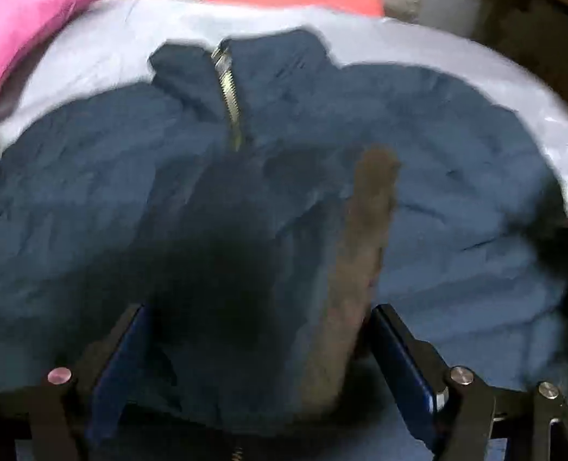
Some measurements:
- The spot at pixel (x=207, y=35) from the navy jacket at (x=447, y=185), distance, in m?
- ~0.404 m
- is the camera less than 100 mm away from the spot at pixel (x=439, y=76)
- nope
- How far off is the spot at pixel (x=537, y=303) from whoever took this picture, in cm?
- ~16.5 cm
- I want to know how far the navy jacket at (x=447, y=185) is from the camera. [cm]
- ~20.3 cm
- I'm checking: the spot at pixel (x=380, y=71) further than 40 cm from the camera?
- nope
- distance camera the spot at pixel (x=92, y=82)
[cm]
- ~35.4 cm
